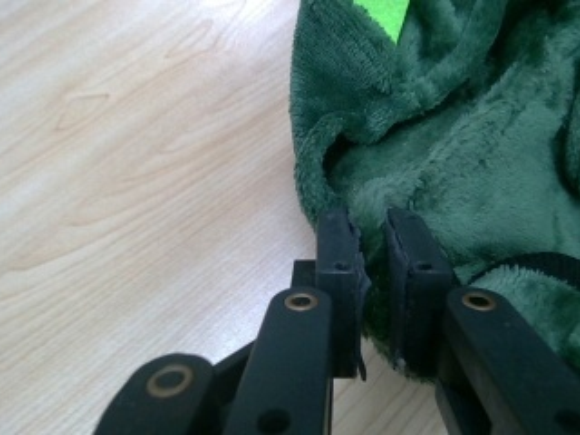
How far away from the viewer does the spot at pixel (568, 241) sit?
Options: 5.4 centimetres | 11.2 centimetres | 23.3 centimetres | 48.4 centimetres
11.2 centimetres
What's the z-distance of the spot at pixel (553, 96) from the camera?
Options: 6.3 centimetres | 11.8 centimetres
11.8 centimetres
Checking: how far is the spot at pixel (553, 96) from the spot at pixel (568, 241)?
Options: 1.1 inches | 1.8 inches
1.8 inches
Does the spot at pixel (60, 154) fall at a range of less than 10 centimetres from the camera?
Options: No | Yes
No
